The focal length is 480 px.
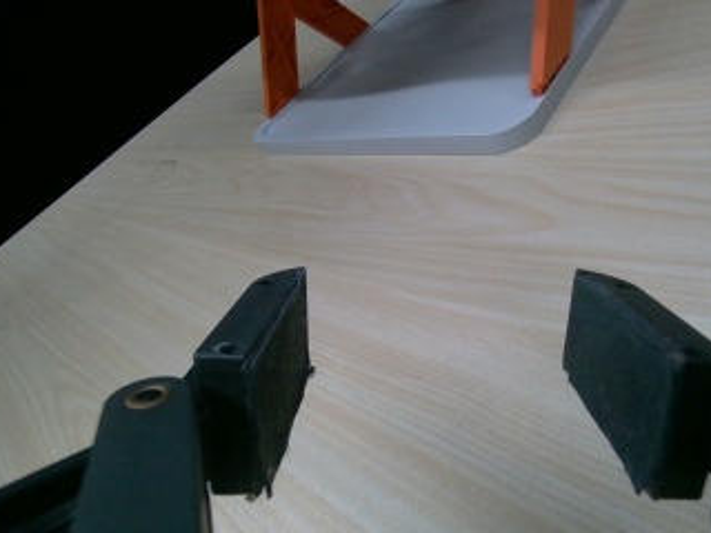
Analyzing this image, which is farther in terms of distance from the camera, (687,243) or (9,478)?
(9,478)

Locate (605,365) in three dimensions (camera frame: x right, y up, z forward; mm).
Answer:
(45, -18, 84)

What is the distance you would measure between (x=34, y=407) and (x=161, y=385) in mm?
272

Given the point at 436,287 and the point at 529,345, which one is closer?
the point at 529,345

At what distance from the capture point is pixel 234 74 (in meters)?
0.626

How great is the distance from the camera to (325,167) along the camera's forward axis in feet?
1.047

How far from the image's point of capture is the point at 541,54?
0.743ft

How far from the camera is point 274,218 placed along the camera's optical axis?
0.304 meters

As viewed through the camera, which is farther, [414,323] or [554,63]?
[554,63]

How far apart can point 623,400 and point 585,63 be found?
0.239 metres

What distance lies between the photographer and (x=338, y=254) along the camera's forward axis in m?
0.245

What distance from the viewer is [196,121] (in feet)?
1.797

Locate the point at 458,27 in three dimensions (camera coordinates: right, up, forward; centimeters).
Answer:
(7.6, 17.4, 34.6)

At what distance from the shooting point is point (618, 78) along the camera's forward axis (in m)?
0.233

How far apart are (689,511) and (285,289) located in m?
0.094

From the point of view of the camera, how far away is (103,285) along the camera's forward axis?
358mm

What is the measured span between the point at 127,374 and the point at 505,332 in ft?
0.657
